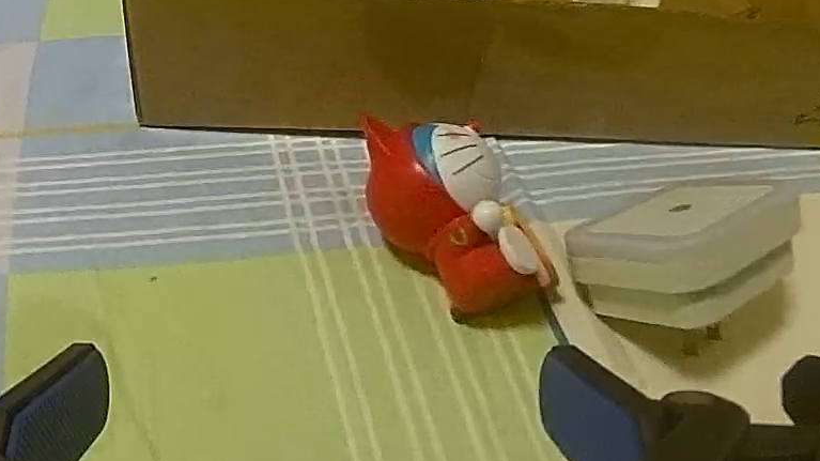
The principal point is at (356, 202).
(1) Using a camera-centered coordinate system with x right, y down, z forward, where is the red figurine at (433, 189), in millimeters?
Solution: [33, 8, 243]
